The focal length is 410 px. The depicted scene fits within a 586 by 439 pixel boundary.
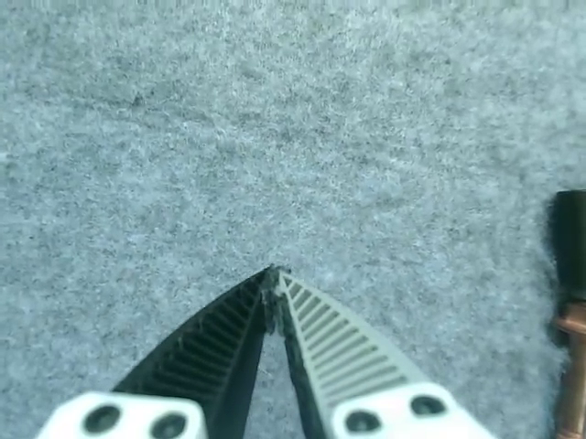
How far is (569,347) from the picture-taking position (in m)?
0.146

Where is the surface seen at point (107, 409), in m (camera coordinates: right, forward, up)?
(-0.032, 0.072, -0.033)

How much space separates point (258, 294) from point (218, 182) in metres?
0.061

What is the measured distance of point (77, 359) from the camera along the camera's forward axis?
0.167m

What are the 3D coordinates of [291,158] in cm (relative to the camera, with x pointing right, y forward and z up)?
(-0.1, 16.1, 2.4)

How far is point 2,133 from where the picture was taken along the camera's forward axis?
0.171 m

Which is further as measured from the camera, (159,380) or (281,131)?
(281,131)

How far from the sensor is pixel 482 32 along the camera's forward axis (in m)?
0.155

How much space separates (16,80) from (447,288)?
19.3cm

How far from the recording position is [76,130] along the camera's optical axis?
169 mm

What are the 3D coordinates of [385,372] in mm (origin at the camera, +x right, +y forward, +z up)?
(18, 83, -31)

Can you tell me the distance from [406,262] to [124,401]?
111 mm

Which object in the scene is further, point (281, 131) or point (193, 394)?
point (281, 131)

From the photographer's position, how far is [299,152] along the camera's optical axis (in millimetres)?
161

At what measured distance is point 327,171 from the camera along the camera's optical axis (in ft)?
0.522

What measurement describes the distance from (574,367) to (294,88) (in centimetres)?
14.3

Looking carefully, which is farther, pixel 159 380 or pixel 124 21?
pixel 124 21

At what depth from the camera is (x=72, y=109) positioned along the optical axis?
169 mm

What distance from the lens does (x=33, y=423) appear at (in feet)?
0.552

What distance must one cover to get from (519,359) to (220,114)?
0.481 feet
